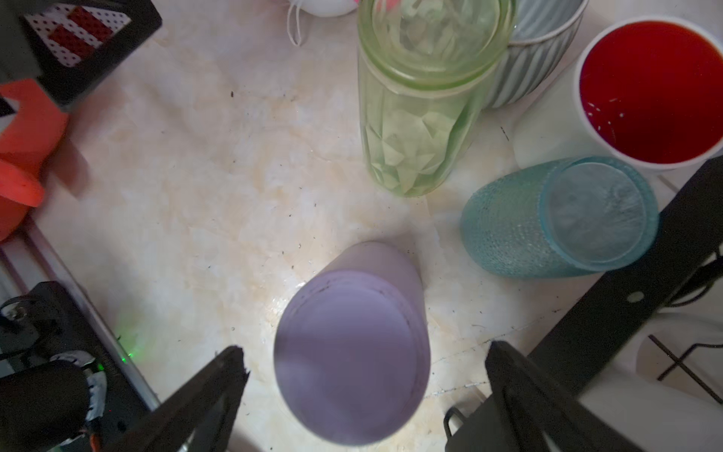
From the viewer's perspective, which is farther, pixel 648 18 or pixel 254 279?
pixel 254 279

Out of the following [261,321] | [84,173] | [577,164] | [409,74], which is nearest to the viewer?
[409,74]

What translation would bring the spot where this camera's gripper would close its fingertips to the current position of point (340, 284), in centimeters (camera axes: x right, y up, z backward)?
(-0.9, 2.8, -0.3)

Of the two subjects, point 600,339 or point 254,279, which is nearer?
point 600,339

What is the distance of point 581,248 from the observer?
0.123 meters

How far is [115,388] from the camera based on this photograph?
22.7 cm

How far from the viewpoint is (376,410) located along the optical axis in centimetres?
9.2

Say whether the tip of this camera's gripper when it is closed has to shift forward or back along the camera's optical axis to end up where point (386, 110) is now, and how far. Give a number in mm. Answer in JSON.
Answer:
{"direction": "forward", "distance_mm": 29}

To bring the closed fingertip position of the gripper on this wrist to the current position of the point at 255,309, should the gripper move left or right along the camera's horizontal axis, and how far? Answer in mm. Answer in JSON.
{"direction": "left", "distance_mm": 100}

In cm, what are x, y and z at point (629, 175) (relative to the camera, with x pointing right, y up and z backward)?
(13.1, 2.2, -12.4)

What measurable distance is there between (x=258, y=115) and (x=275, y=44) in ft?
0.235

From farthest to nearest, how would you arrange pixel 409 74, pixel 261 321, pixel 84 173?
pixel 84 173
pixel 261 321
pixel 409 74

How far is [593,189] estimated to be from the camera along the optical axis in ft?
0.411

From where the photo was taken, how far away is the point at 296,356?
9.6 cm

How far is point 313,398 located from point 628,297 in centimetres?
18.8

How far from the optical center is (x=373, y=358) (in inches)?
3.65

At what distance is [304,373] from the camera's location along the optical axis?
0.094 meters

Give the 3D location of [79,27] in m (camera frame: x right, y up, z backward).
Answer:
(-0.160, 0.102, -0.141)

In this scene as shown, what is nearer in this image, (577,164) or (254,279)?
(577,164)

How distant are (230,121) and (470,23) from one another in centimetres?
23.4

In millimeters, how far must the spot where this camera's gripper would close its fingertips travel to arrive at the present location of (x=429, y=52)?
115

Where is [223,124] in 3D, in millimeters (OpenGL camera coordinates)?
(-141, 92, -252)

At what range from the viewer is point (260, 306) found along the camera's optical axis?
23.0 centimetres

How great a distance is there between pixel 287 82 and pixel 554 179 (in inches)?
9.34

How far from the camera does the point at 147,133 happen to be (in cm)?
25.9

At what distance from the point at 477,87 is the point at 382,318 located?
9.4cm

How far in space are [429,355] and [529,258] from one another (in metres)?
0.092
